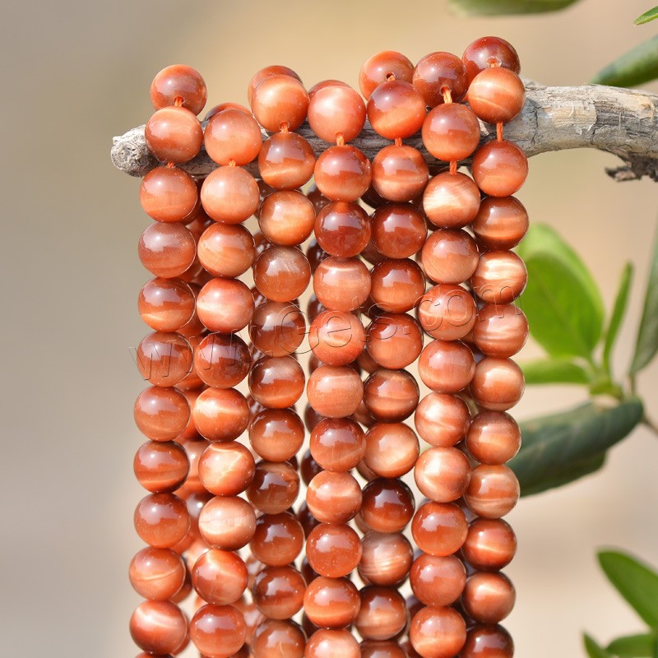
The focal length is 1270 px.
The estimated width of the green leaf located at column 571, row 444 is 1.2 cm.
Comparing the green leaf located at column 571, row 444 with the tiger eye bead located at column 489, row 56, the object at greater depth is the green leaf.
